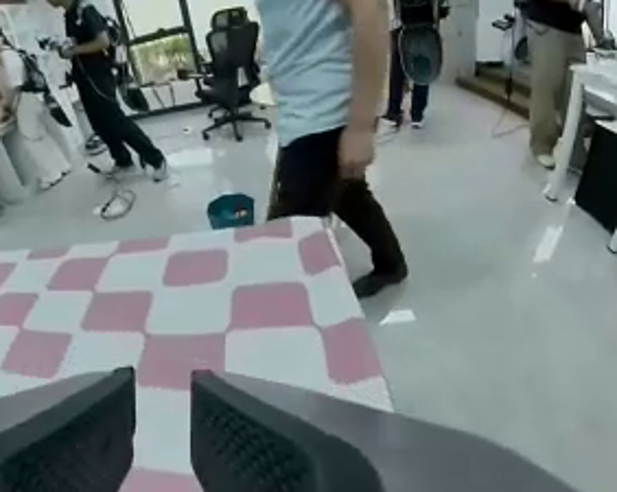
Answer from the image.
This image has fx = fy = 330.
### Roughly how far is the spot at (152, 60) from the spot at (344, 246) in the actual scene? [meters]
about 4.28 m

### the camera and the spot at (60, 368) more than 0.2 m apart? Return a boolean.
true

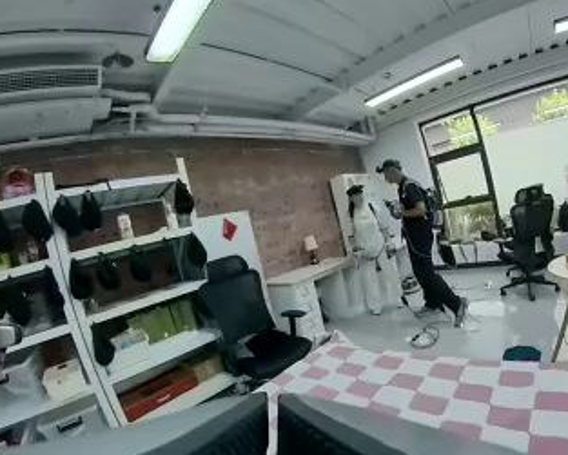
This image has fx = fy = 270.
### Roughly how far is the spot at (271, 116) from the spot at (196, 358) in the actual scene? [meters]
about 3.60 m

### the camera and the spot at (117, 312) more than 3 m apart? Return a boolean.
false

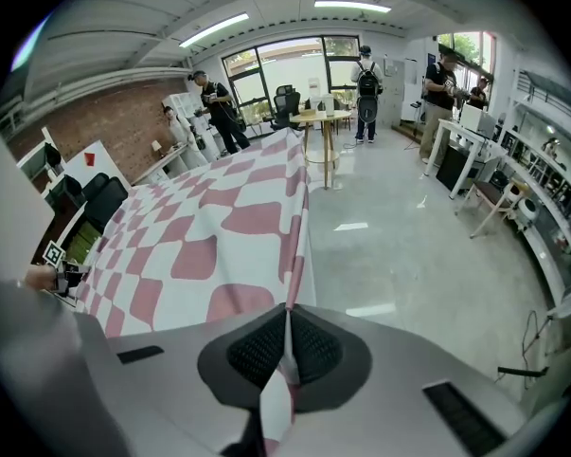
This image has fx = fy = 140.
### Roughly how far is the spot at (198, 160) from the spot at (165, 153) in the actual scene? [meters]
about 0.83 m

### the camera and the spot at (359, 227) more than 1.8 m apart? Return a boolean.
false

